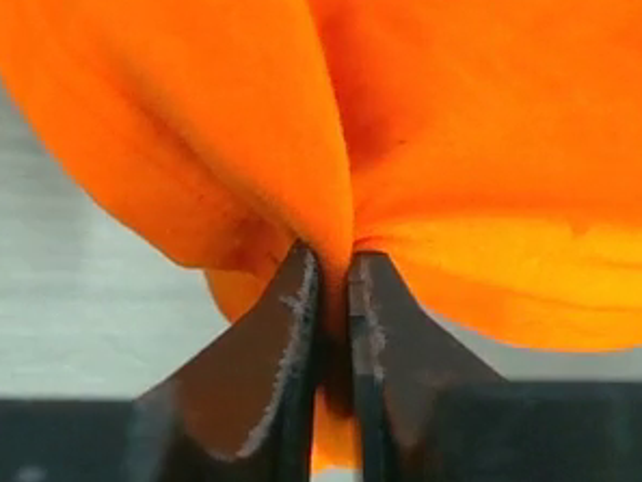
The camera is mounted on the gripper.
Seen from the camera, point x=126, y=308 lies at a depth of 414 millimetres.
The camera sees point x=124, y=303 at a depth of 413 millimetres.
Straight-line distance, point x=126, y=308 to point x=221, y=128: 256 millimetres.
The depth of point x=115, y=372 is 416 millimetres.
Between point x=148, y=312 and point x=221, y=128, the one that comes first in depth is point x=221, y=128.
Measured point to point, point x=385, y=269 and point x=115, y=372 are 314 millimetres apart.
In terms of distance to the camera, between point x=385, y=269 and point x=305, y=202 the larger belongs to point x=305, y=202.
